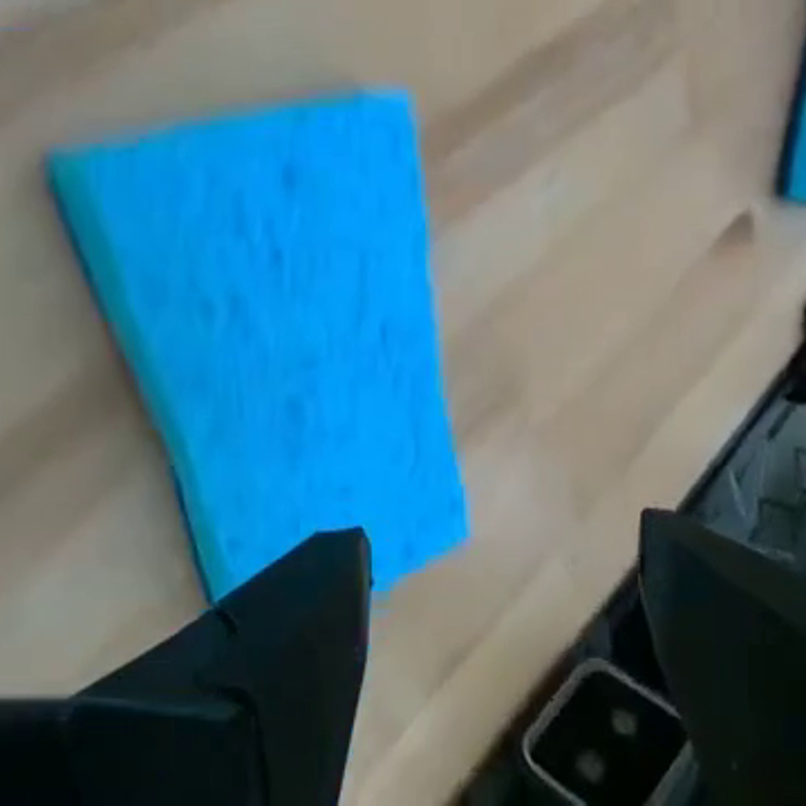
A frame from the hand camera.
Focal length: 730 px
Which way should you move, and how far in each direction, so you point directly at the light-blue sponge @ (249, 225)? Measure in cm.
left: 4.0 and up: 4.3
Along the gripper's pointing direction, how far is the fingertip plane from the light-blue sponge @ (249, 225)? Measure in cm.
2.4
